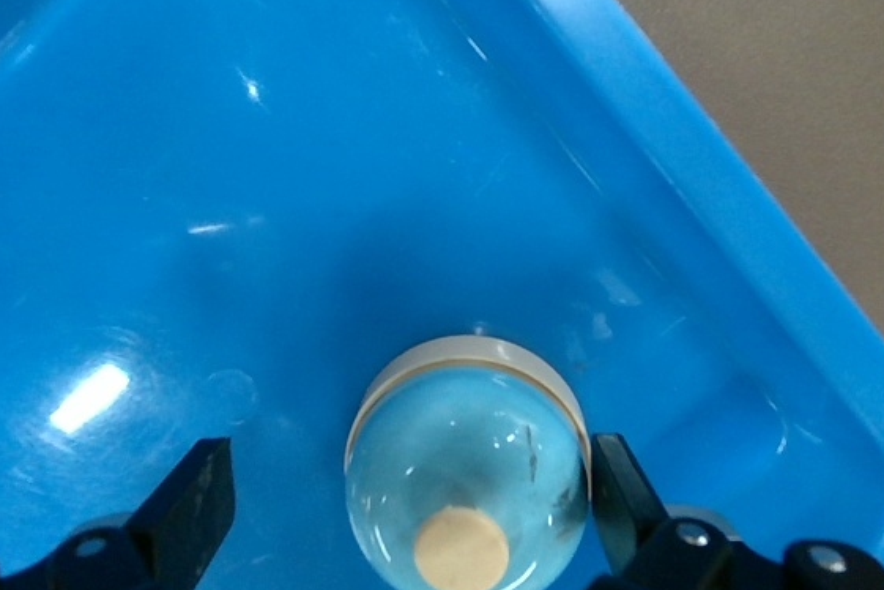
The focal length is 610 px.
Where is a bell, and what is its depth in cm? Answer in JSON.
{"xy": [471, 467], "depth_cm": 12.9}
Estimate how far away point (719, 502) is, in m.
0.16
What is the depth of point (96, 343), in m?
0.17
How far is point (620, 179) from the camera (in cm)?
14.3
